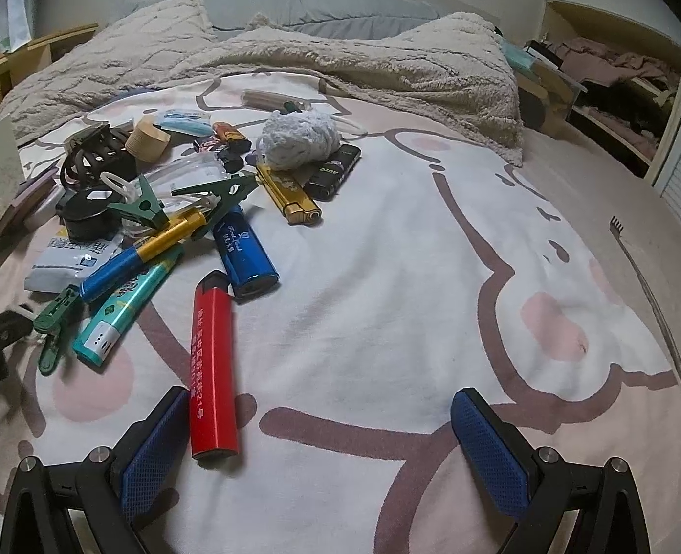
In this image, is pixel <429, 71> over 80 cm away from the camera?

no

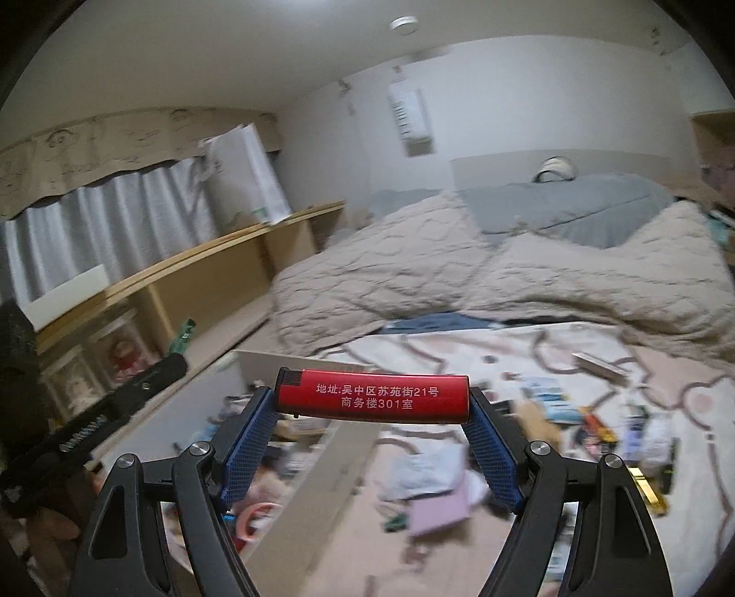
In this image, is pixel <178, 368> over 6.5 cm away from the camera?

yes

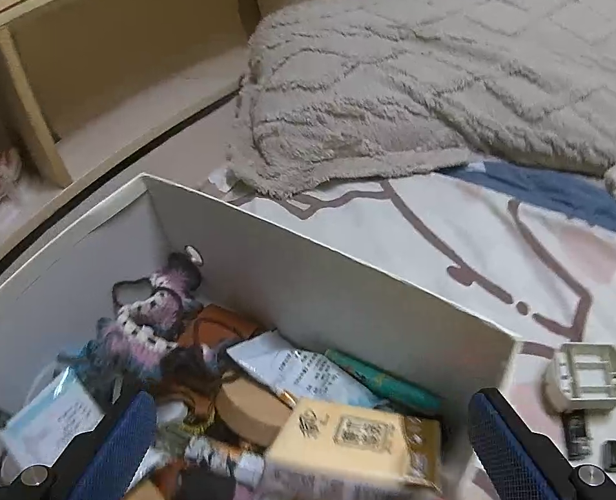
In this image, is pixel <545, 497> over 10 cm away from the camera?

no

